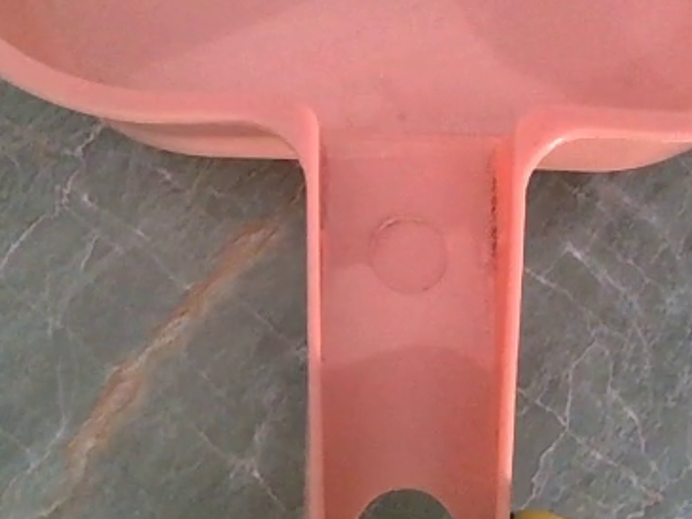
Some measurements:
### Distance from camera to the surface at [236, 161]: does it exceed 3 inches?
yes

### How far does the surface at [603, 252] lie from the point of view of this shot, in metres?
approximately 0.130 metres

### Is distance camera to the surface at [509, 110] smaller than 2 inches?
no

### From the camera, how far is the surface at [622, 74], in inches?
approximately 4.7 inches

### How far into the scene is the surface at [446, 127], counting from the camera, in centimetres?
approximately 12.0 centimetres

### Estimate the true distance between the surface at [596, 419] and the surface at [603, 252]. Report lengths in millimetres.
approximately 29 millimetres

